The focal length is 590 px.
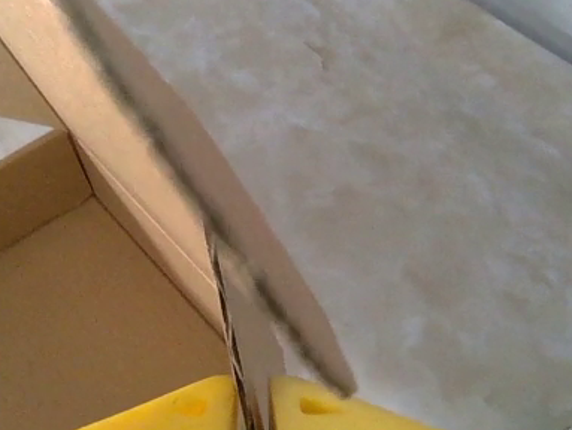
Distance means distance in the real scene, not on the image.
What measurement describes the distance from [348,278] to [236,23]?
0.194 m

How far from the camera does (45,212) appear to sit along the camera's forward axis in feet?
0.951

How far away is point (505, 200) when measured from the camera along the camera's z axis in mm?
325

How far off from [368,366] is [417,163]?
12.1 centimetres

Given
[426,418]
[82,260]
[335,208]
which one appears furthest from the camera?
[335,208]

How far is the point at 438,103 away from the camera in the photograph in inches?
14.10

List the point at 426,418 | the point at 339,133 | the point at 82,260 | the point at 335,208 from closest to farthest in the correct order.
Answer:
the point at 426,418 → the point at 82,260 → the point at 335,208 → the point at 339,133

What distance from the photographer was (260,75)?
36.2cm

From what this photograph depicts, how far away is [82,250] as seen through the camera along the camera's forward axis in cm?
29.0

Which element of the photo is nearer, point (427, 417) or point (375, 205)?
point (427, 417)

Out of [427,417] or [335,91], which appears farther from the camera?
[335,91]

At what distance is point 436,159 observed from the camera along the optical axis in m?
0.337

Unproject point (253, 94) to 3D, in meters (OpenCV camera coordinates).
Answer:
(-0.020, -0.073, 0.354)

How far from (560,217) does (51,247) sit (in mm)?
267

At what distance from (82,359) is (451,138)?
0.762 ft

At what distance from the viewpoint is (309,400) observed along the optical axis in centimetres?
8.2

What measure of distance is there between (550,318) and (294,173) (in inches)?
5.75

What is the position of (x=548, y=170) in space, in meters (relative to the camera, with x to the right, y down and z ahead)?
(0.147, -0.025, 0.337)

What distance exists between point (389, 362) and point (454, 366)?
0.099 ft

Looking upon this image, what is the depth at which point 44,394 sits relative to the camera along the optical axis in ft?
0.835

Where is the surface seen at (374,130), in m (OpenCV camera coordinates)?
(0.051, -0.049, 0.345)

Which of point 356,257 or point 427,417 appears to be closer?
point 427,417

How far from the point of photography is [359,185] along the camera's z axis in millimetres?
324
